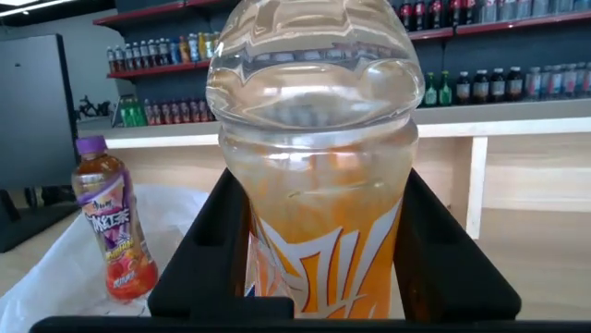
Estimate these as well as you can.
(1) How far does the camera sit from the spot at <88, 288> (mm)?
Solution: 421 mm
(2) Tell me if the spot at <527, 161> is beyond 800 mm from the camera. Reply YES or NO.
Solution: NO
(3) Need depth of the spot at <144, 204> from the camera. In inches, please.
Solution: 19.3 in
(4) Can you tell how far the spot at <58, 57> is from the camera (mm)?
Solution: 539 mm
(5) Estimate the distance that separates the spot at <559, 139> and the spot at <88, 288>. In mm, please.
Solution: 722 mm
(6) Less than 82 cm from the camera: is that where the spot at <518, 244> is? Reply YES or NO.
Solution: YES
